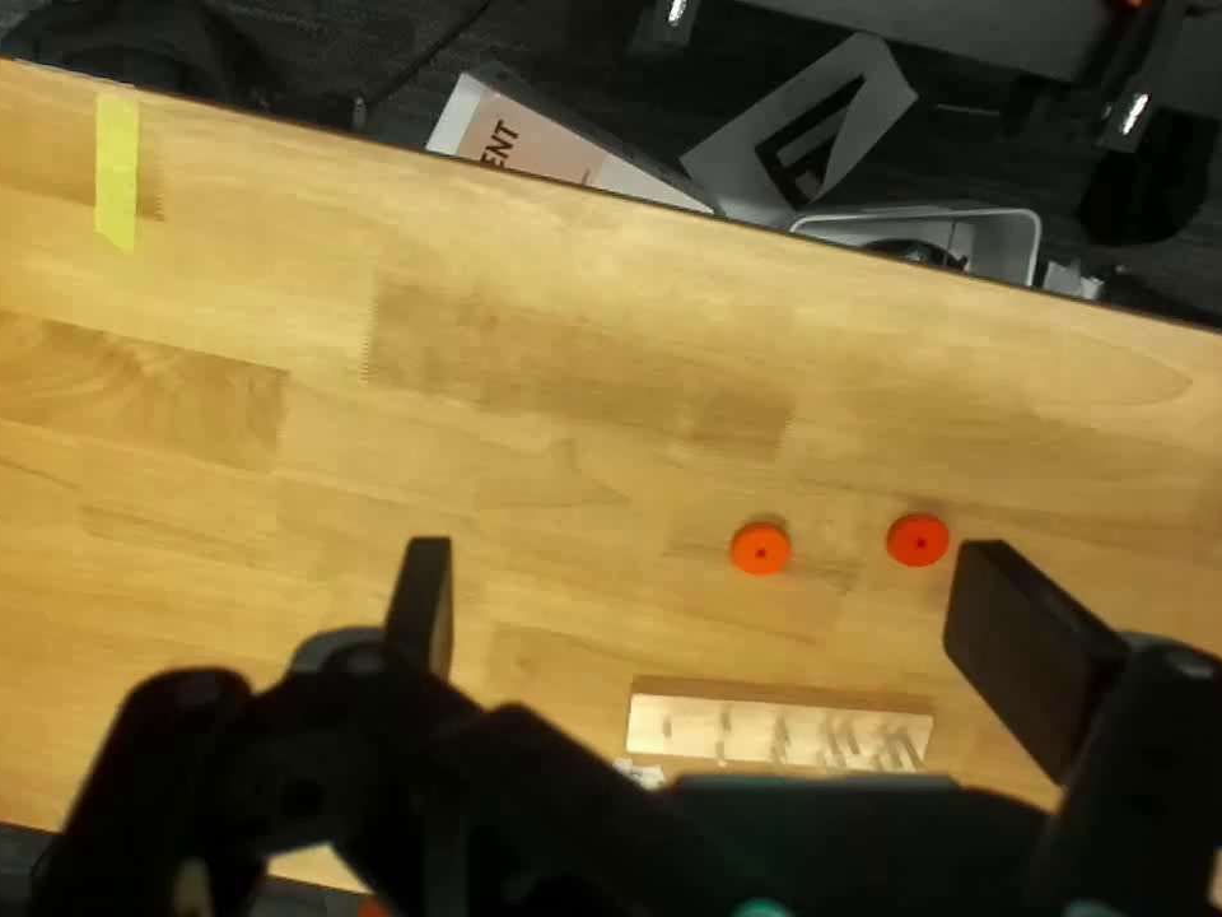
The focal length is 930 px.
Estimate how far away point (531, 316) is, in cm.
57.8
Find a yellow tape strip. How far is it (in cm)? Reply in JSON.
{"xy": [116, 172], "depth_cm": 55.8}
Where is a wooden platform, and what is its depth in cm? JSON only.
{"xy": [712, 726], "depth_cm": 68.8}
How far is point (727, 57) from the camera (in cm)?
120.2
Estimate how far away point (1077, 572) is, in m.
0.625
